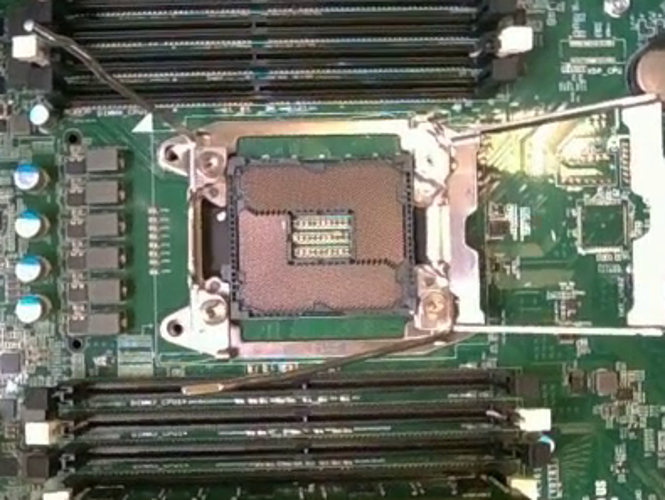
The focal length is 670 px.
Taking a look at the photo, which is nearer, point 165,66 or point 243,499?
point 243,499

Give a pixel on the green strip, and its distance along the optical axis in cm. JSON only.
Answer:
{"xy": [288, 494], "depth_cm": 19.4}

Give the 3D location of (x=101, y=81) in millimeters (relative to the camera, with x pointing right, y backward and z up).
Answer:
(-75, -212, 55)

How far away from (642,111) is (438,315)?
8.0 centimetres

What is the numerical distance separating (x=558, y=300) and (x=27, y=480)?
0.597 feet

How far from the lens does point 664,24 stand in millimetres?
232

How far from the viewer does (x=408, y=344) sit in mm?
214

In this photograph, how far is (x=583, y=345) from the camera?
22.2 centimetres

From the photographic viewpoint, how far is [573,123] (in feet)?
0.746

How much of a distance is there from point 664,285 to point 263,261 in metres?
0.112

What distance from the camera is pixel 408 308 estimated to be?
214 mm

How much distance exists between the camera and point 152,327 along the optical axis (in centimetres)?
20.9

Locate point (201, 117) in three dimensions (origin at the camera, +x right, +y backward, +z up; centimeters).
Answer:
(-4.3, -21.5, 4.3)

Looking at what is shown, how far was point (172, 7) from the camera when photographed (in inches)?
8.46

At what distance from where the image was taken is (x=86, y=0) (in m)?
0.210

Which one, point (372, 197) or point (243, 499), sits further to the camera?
point (372, 197)

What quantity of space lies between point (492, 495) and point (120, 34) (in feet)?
0.597
